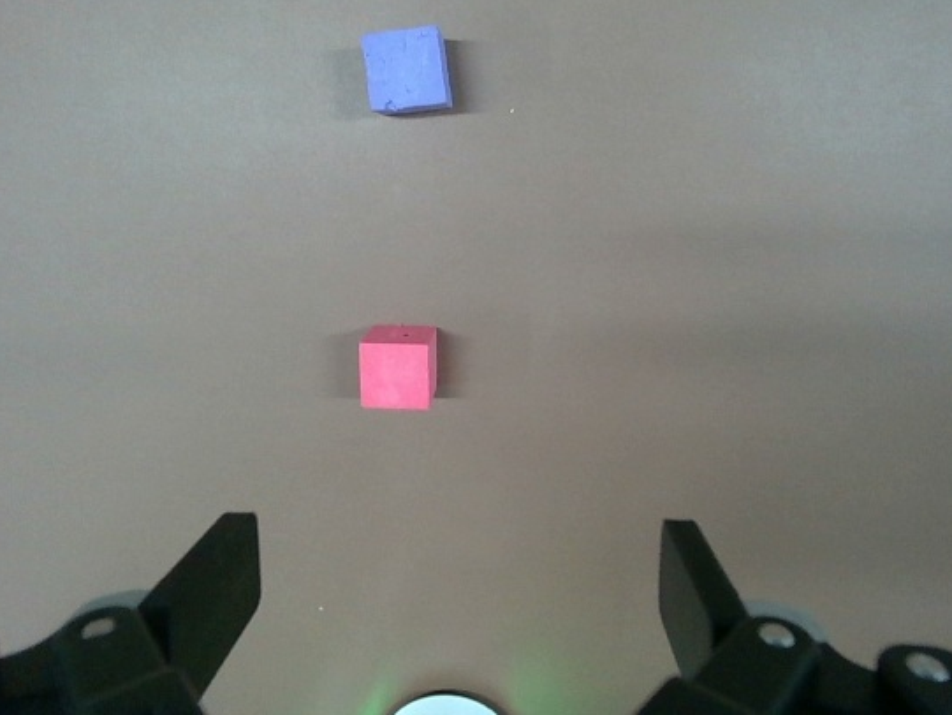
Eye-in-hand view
Q1. From this view, does the pinkish-red cube at (x=398, y=367) appear narrower than 100 mm?
A1. Yes

Q2. in the photo, does the purple-blue cube at (x=409, y=69) have to go down or up to get to the pinkish-red cube at (x=398, y=367)?
A2. Down

Q3. Estimate the width of the purple-blue cube at (x=409, y=69): is it above 140 mm?
A3. No

